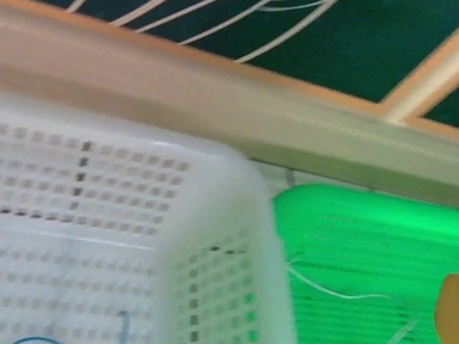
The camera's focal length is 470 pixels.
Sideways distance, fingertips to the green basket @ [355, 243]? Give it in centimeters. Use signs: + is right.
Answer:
+12
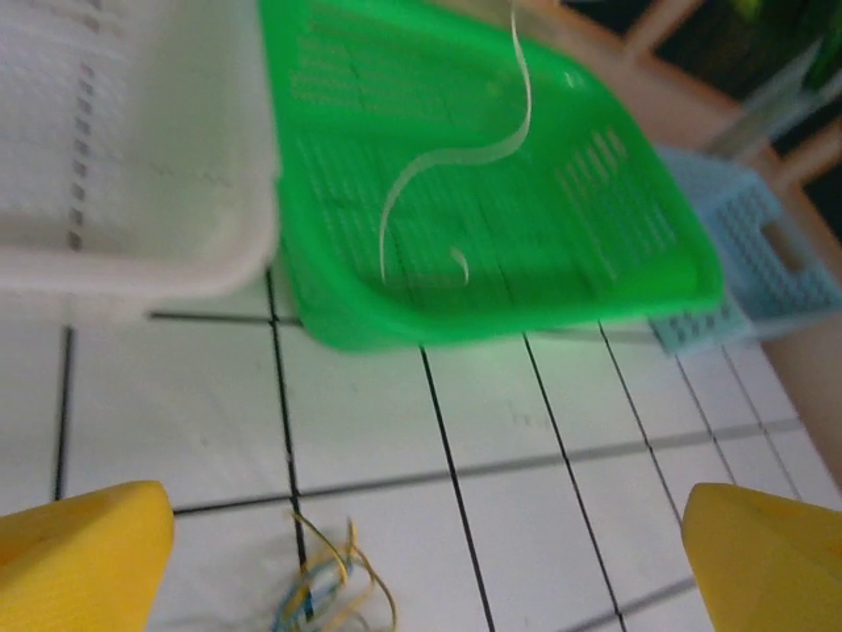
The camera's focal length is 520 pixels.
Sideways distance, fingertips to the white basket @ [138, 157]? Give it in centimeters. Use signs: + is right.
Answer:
-16
